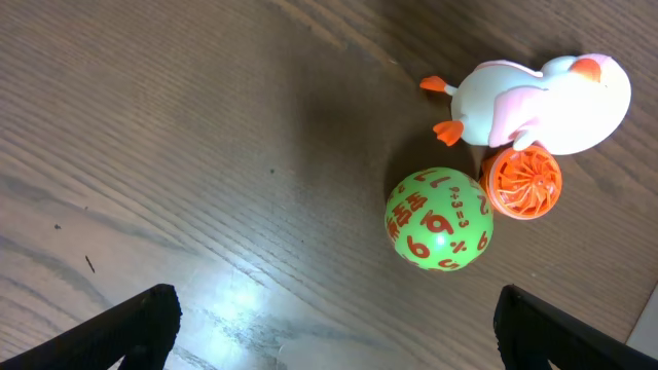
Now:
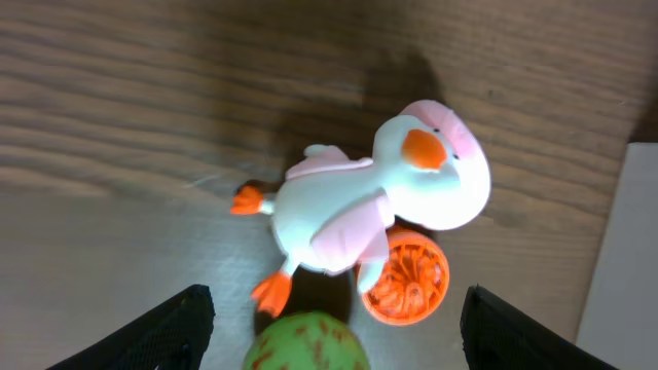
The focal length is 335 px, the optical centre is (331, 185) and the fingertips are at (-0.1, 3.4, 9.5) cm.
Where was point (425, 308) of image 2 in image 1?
[536, 208]
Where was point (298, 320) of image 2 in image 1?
[446, 171]
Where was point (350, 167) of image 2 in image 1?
[529, 71]
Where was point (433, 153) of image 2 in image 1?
[596, 72]
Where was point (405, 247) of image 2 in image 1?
[536, 155]
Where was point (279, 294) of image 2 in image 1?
[453, 134]
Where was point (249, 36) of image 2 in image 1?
out of view
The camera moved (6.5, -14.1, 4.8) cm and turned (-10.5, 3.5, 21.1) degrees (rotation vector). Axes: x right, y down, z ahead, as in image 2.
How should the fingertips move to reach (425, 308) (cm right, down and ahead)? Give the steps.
Match in image 1: (536, 208)
Lens distortion: small
Without the rotation = (536, 208) rotated by (10.5, -3.5, -21.1) degrees = (497, 77)
Disparity in y = 77 - 308 = -231 px
Pixels from centre = 77 - 185 = -108 px
Depth = (focal length × move down - pixels from centre × move ahead) / disparity = (335 × (-14.1) - (-108) × 4.8) / (-231) = (-4723.5 - (-518.4)) / (-231) = -4205.1 / (-231) = 18.2 cm
Right of the camera = (x - centre x) × depth / focal length = (425 - 331) × 18.2 / 335 = 5.1 cm
Down from the camera = (y - centre y) × depth / focal length = (308 - 185) × 18.2 / 335 = 6.7 cm
Offset = (right, down, depth) - fingertips = (5.1, 6.7, 18.2) - (-0.1, 3.4, 9.5) = (5.2, 3.3, 8.7) cm
Is that point where the fingertips would close? no
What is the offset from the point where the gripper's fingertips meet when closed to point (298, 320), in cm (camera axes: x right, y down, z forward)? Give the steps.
Match in image 1: (446, 171)
Lens distortion: small
Without the rotation = (446, 171) rotated by (10.5, -3.5, -21.1) degrees = (403, 73)
Disparity in y = 73 - 320 = -247 px
Pixels from centre = 73 - 185 = -112 px
Depth = (focal length × move down - pixels from centre × move ahead) / disparity = (335 × (-14.1) - (-112) × 4.8) / (-247) = (-4723.5 - (-537.6)) / (-247) = -4185.9 / (-247) = 16.9 cm
Right of the camera = (x - centre x) × depth / focal length = (298 - 331) × 16.9 / 335 = -1.7 cm
Down from the camera = (y - centre y) × depth / focal length = (320 - 185) × 16.9 / 335 = 6.8 cm
Offset = (right, down, depth) - fingertips = (-1.7, 6.8, 16.9) - (-0.1, 3.4, 9.5) = (-1.6, 3.4, 7.4) cm
Is that point where the fingertips would close? no
